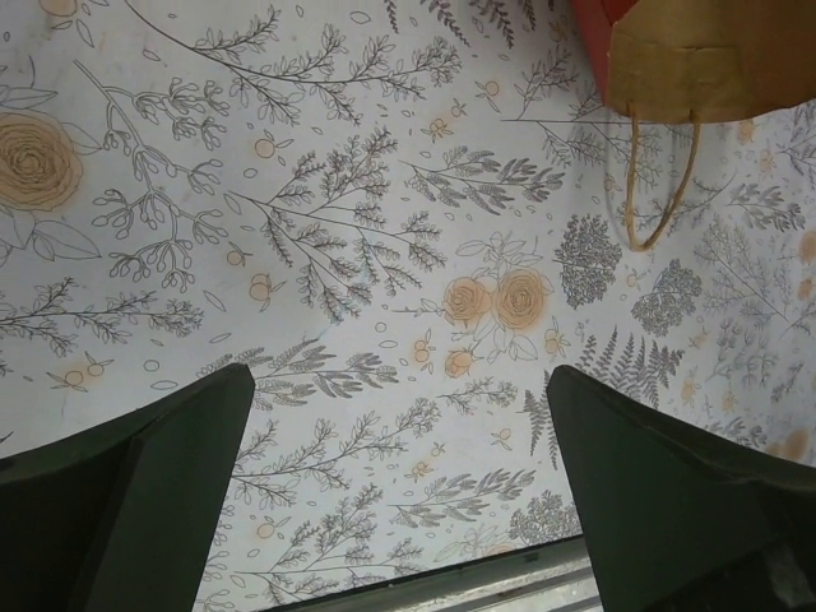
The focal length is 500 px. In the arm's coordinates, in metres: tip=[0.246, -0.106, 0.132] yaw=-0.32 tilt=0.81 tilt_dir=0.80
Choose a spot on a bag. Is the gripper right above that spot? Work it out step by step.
Bag: at (695, 63)
Going straight down, the gripper lands at: (303, 313)
Gap right in the image ~ 0.268 m
Gap up in the image ~ 0.157 m
Image right, in the arm's axes = (cos(yaw), sin(yaw)) = (cos(-0.32), sin(-0.32)) = (0.949, -0.315)
Image up, in the arm's axes = (-sin(yaw), cos(yaw)) = (0.315, 0.949)
Move = gap right * image right + gap up * image up = 0.268 * (0.949, -0.315) + 0.157 * (0.315, 0.949) = (0.304, 0.065) m
Target = tip + move = (0.246, -0.106) + (0.304, 0.065) = (0.550, -0.041) m
Distance to move = sqrt(0.304**2 + 0.065**2) = 0.311 m
Lined up (within 0.02 m)? 0.311 >= 0.02, so no
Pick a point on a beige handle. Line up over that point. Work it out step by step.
Beige handle: at (635, 245)
Going straight down, the gripper lands at: (303, 313)
Gap right in the image ~ 0.227 m
Gap up in the image ~ 0.034 m
Image right, in the arm's axes = (cos(yaw), sin(yaw)) = (cos(-0.32), sin(-0.32)) = (0.949, -0.315)
Image up, in the arm's axes = (-sin(yaw), cos(yaw)) = (0.315, 0.949)
Move = gap right * image right + gap up * image up = 0.227 * (0.949, -0.315) + 0.034 * (0.315, 0.949) = (0.226, -0.039) m
Target = tip + move = (0.246, -0.106) + (0.226, -0.039) = (0.472, -0.145) m
Distance to move = sqrt(0.226**2 + (-0.039)**2) = 0.229 m
Lined up before the move (within 0.02 m)? 0.229 >= 0.02, so no
